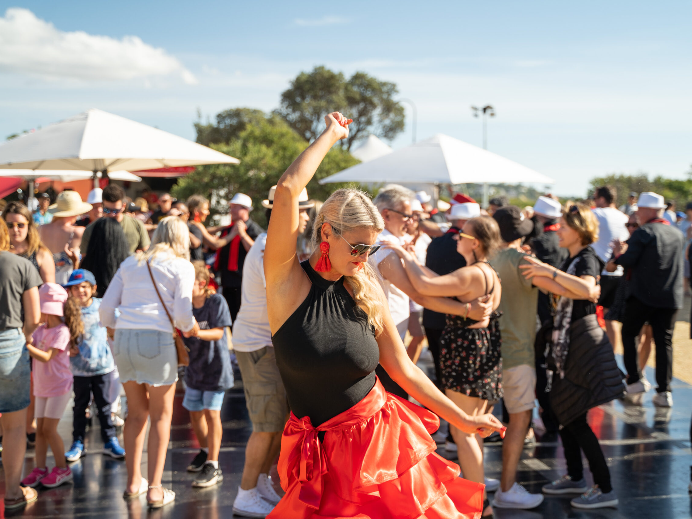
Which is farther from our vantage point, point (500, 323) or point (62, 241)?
point (62, 241)

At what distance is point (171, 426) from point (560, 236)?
3.61m

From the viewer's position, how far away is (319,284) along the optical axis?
2227mm

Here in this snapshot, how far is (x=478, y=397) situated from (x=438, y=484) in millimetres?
1569

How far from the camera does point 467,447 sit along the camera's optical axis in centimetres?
359

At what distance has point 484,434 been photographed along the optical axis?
253 centimetres

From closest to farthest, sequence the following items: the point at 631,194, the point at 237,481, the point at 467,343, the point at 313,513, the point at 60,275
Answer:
1. the point at 313,513
2. the point at 467,343
3. the point at 237,481
4. the point at 60,275
5. the point at 631,194

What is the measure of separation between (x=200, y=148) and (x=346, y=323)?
4.65 metres

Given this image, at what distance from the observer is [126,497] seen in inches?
162

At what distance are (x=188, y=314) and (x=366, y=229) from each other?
2.08 metres

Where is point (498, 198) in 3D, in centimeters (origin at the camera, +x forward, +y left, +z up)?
(771, -195, 78)

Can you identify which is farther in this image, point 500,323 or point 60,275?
point 60,275

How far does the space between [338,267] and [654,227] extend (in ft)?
17.3

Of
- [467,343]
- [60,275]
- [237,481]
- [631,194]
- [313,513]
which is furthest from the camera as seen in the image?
[631,194]

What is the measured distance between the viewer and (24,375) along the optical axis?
390 centimetres

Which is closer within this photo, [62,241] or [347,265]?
[347,265]

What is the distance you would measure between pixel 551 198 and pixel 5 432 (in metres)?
5.47

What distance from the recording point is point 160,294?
395 centimetres

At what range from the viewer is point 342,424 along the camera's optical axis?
85.6 inches

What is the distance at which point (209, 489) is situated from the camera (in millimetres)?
4294

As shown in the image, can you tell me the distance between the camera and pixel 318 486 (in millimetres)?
2112

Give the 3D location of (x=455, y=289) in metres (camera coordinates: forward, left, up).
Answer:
(3.63, -0.66, -0.18)

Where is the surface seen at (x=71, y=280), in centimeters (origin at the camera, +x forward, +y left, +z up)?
(462, 209, -16)
